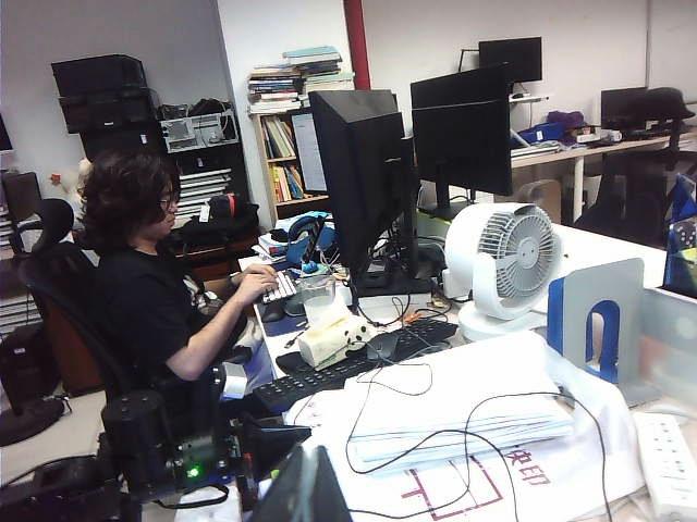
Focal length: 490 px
- sensor-to-spot at (215,115) distance: 3.11 meters
- sensor-to-spot at (521,87) distance: 4.05 meters
- sensor-to-spot at (180,363) distance: 1.36 meters
- sensor-to-spot at (134,83) distance: 3.04 meters
- sensor-to-spot at (217,337) distance: 1.41 meters
